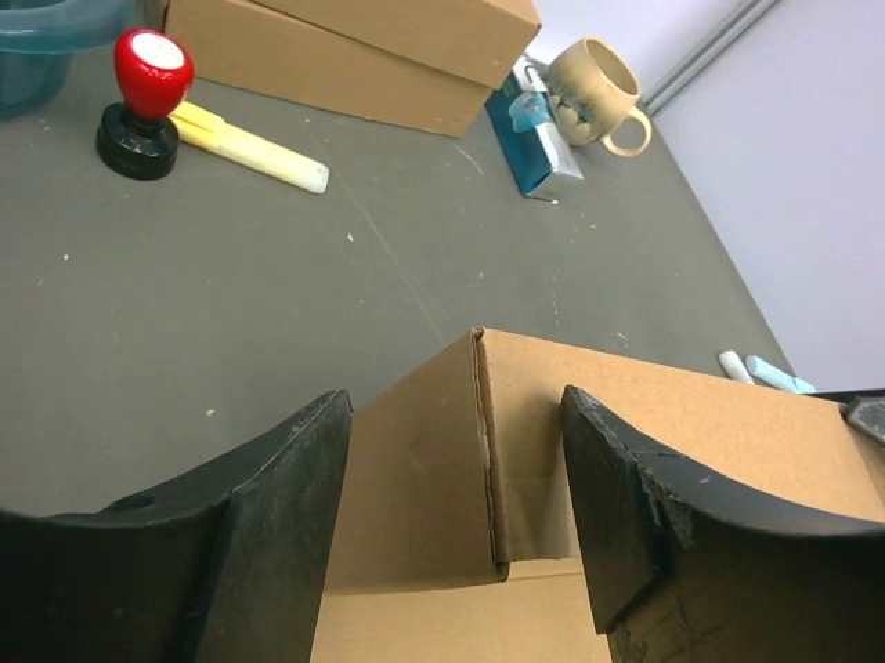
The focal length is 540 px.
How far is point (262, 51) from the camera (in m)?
0.368
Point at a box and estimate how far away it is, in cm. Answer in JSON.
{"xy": [539, 155], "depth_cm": 51.5}
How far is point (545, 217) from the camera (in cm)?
53.1
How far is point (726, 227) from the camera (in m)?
0.807
